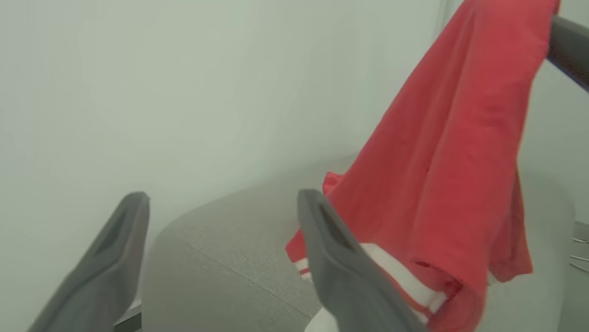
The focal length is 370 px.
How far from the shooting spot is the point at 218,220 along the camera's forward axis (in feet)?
2.12

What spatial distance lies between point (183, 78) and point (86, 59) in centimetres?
20.6

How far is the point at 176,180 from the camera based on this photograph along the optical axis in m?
0.81

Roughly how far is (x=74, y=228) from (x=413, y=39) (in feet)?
4.71

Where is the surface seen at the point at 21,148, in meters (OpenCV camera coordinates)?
(-0.423, -0.028, 0.520)

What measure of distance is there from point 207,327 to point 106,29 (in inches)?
19.73

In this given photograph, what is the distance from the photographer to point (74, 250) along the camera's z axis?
2.126ft

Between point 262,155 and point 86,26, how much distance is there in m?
0.58

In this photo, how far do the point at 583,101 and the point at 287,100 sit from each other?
0.99 m

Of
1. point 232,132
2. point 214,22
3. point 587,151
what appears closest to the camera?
point 214,22

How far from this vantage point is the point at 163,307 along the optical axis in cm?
58.5

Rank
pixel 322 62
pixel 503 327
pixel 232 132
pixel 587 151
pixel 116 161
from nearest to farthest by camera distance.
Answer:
pixel 503 327, pixel 116 161, pixel 232 132, pixel 322 62, pixel 587 151

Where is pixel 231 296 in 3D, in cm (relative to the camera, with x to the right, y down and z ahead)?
(-8.7, 18.2, 51.0)

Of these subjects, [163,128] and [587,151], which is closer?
[163,128]

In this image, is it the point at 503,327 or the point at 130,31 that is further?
the point at 130,31

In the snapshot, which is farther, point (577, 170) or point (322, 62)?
point (577, 170)

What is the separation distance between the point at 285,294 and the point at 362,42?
99.7cm

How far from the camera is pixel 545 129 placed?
4.628ft

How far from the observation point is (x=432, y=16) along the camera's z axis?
1.49 meters

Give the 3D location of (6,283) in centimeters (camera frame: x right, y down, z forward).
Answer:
(-48.9, 20.2, 55.7)

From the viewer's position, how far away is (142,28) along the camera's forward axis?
0.63 metres

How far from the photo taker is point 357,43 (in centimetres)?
124.9

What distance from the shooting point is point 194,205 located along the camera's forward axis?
87.6cm
